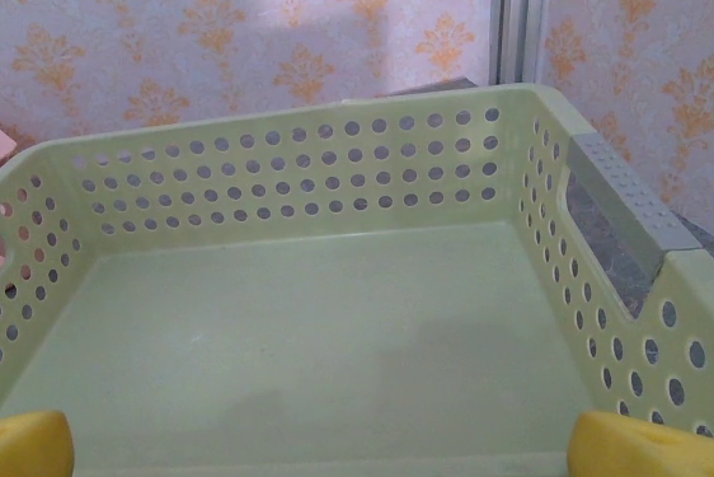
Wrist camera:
Q: Pushing it toward the image centre, which direction does the grey strip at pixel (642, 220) go: left or right?
A: Left
Q: In the camera view, is neither 'the gripper is left of the grey strip' nor 'the grey strip is right of the gripper' false?
A: Yes
